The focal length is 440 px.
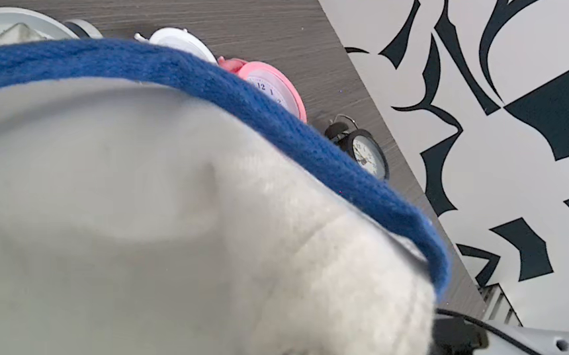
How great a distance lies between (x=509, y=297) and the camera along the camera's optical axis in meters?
0.797

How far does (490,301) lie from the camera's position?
2.586 feet

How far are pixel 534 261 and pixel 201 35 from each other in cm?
63.3

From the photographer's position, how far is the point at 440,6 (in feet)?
2.403

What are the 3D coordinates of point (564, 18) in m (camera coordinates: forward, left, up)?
(0.639, -0.396, 0.211)

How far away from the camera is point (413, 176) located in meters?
0.790

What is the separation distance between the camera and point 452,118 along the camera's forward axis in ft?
2.532

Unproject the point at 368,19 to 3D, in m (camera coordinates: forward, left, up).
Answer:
(0.812, -0.153, 0.271)

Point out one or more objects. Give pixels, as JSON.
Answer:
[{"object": "blue handle", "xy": [108, 59]}, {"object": "cloth", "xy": [38, 340]}]

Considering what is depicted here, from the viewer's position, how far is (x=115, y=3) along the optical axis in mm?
477

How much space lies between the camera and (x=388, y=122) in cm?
84.3

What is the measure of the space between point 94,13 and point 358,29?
51.5 centimetres

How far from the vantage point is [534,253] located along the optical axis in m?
0.752

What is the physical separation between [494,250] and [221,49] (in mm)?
571

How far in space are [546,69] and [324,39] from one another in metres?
0.339
